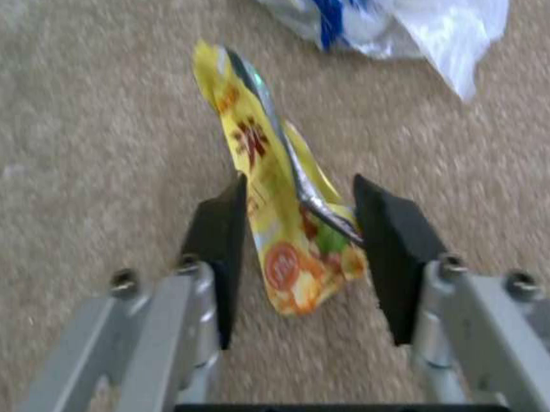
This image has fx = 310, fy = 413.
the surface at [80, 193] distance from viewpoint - 7.2 inches.
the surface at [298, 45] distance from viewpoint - 8.1 inches.
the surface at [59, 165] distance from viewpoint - 7.5 inches.
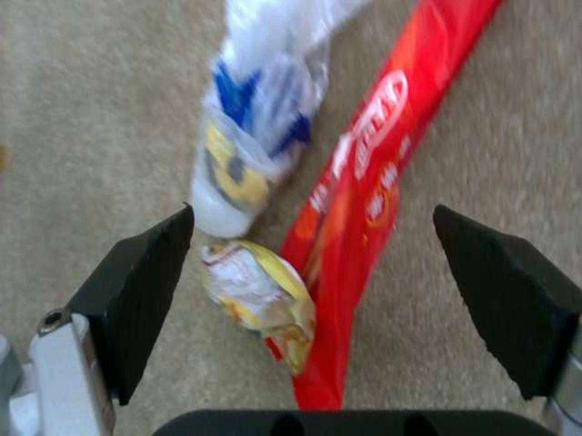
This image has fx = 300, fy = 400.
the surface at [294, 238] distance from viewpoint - 7.5 inches.
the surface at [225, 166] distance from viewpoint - 6.9 inches.
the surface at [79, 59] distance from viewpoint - 12.9 inches.
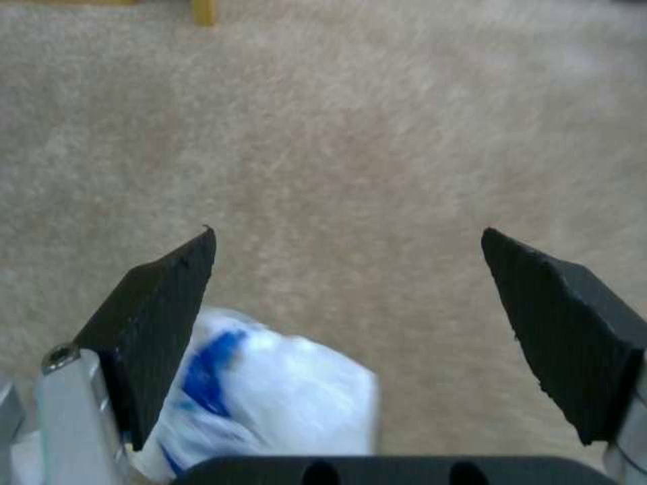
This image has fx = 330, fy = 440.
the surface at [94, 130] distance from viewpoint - 12.8 inches.
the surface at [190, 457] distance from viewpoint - 5.9 inches.
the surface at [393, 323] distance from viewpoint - 9.5 inches.
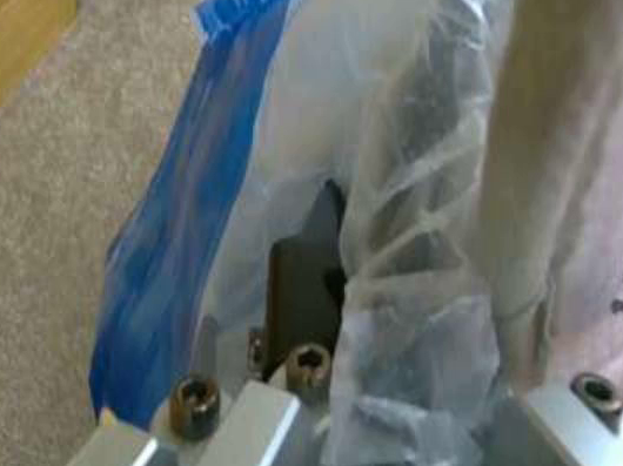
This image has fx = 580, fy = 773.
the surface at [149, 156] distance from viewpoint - 19.0 inches.
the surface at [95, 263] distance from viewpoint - 17.1 inches.
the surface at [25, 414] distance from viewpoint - 15.1 inches.
